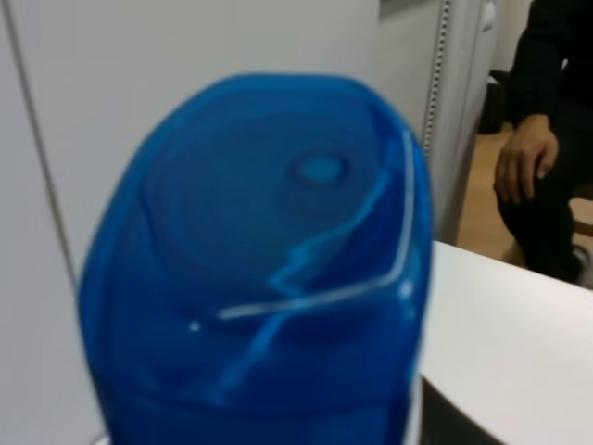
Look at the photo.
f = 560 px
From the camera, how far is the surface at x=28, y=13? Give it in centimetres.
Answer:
29.1cm
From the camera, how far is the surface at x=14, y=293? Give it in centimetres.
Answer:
33.8cm
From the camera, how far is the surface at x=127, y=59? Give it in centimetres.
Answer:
36.6cm
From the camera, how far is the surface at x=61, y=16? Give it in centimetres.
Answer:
31.0cm
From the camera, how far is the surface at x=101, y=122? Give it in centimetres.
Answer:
35.6cm
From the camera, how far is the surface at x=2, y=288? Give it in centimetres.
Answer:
32.9cm
